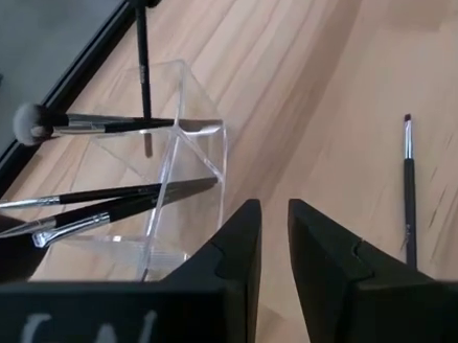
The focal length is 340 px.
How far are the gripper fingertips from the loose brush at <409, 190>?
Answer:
142 millimeters
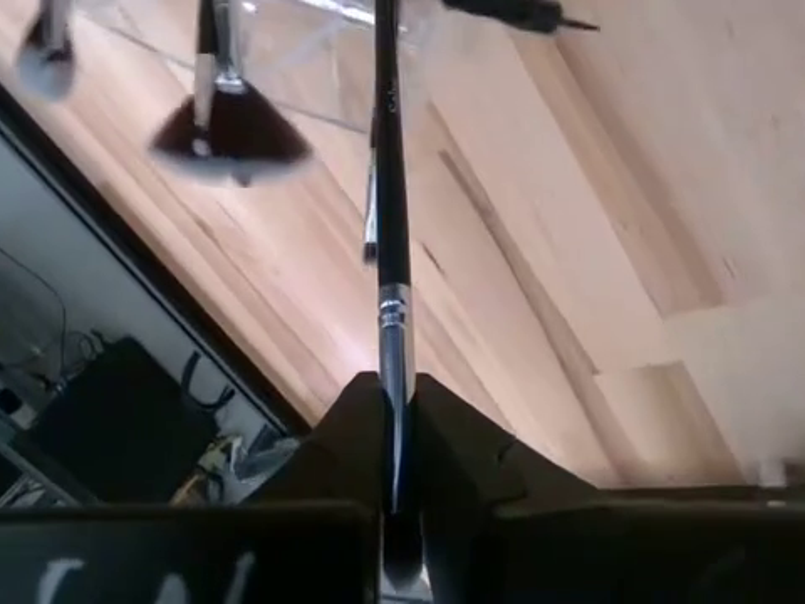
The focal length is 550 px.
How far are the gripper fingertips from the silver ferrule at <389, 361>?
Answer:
18 millimeters
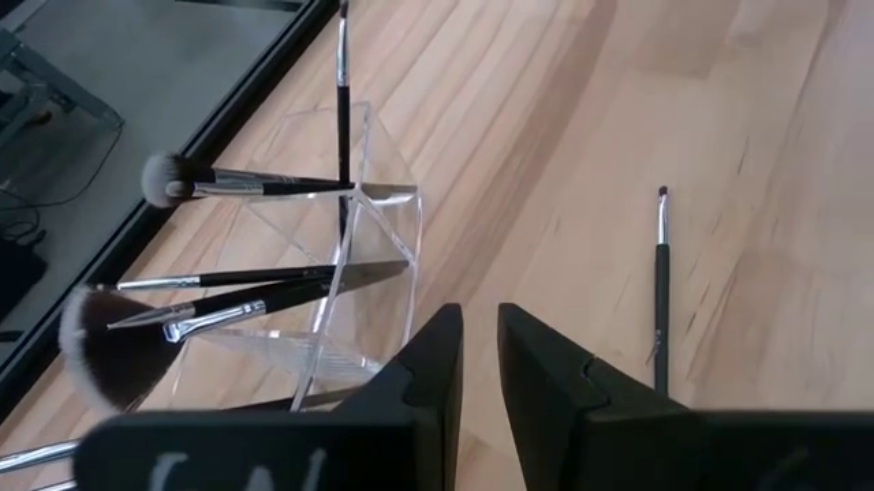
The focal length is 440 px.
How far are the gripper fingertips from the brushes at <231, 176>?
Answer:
145 millimeters
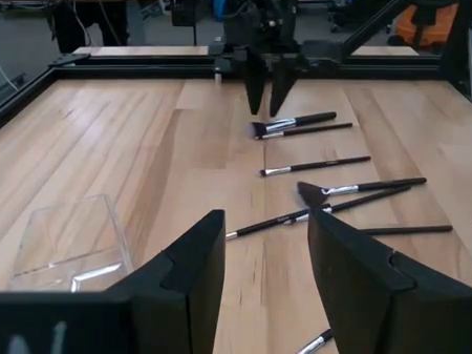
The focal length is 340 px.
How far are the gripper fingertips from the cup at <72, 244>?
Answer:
276 millimeters
